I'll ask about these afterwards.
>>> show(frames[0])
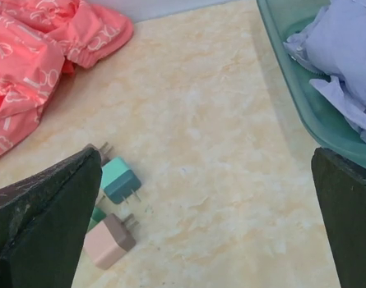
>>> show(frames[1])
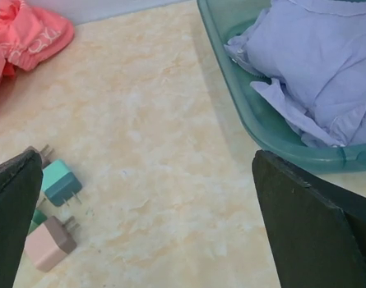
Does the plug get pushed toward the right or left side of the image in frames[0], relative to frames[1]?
right
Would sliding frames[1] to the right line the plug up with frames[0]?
yes
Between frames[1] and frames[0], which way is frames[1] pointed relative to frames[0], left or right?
right
